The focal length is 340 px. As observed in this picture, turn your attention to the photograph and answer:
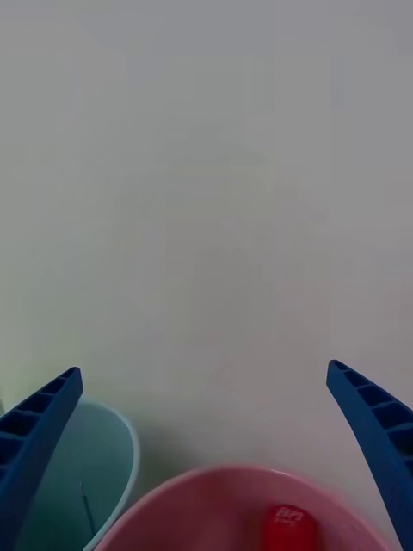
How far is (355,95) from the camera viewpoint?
260 mm

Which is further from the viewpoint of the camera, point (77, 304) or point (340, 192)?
point (77, 304)

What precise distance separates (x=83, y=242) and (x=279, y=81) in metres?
0.23

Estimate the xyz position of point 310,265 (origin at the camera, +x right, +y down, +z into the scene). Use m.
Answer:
(0.091, -0.011, 0.289)

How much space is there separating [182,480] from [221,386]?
115mm

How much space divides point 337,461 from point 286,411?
0.07 meters

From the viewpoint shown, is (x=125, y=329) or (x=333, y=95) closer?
(x=333, y=95)

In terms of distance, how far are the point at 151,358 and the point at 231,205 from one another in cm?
17.3

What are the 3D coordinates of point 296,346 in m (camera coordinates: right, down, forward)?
(0.085, 0.062, 0.307)

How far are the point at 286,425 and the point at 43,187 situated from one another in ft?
1.10

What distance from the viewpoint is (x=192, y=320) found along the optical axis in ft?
1.06

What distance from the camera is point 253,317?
310 mm

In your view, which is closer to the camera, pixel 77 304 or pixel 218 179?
pixel 218 179

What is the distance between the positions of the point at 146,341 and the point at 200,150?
0.19 m

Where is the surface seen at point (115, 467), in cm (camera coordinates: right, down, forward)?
(-7.6, 16.6, 29.4)

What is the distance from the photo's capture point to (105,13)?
0.916ft

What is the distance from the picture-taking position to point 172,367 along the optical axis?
0.34 meters

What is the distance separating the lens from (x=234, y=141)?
28.2cm

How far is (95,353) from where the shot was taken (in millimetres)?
367

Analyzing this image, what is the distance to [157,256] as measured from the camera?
31.6cm

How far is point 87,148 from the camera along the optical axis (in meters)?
0.31
